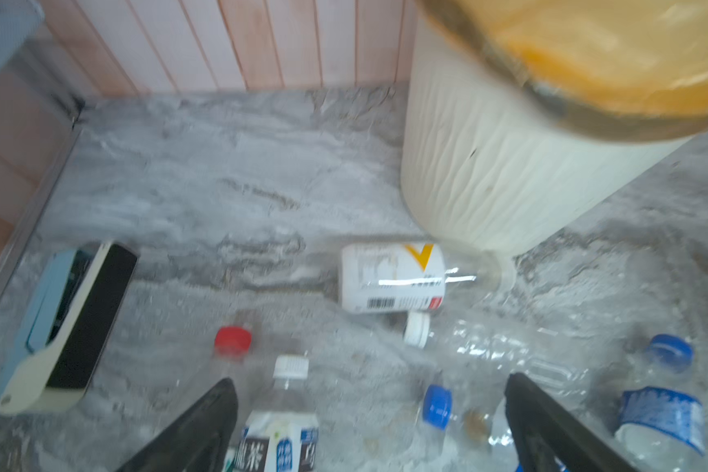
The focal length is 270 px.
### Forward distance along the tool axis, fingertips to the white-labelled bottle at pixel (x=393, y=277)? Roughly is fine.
approximately 16 centimetres

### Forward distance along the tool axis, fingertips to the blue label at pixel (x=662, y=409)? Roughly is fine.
approximately 8 centimetres

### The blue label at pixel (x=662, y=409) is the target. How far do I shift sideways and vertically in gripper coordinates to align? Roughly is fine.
right by 25 centimetres; down by 14 centimetres

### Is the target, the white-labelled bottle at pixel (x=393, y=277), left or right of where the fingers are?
right

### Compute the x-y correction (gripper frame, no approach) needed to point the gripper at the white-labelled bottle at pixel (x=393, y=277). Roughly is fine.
right by 2 centimetres; down by 6 centimetres

